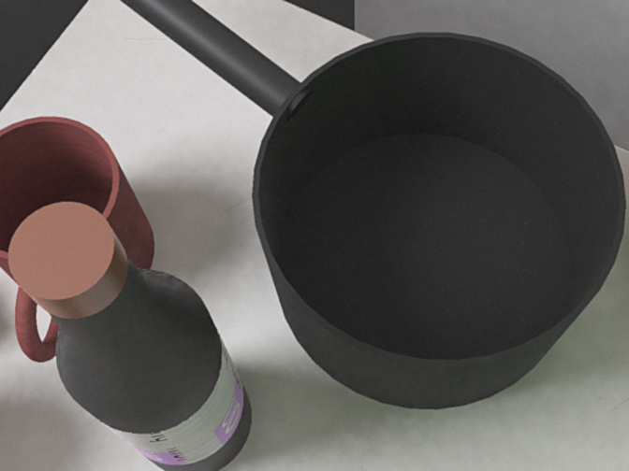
**Is the pot at pixel (x=422, y=205) at a shallower depth than the bottle at pixel (x=132, y=342)? Reply YES or NO.**
NO

**Find the distance between the surface at (x=460, y=269) and the camera. Use centimeters. Answer in a sentence.**
Looking through the camera, the surface at (x=460, y=269) is about 48.9 cm away.

**i need the depth for the surface at (x=543, y=270)
Use centimeters. Answer in a sentence.**
The estimated depth of the surface at (x=543, y=270) from the camera is 48.7 cm.

**How far into the scene is the surface at (x=120, y=196), counting from the camera in centimeters? Tell me briefly.**
The depth at the surface at (x=120, y=196) is 43.2 cm.

**Could you tell me how far apart the pot at pixel (x=422, y=205) and the surface at (x=413, y=125) really are in centimeters? Answer in a sentence.**
The direct distance between the pot at pixel (x=422, y=205) and the surface at (x=413, y=125) works out to 4.8 cm.

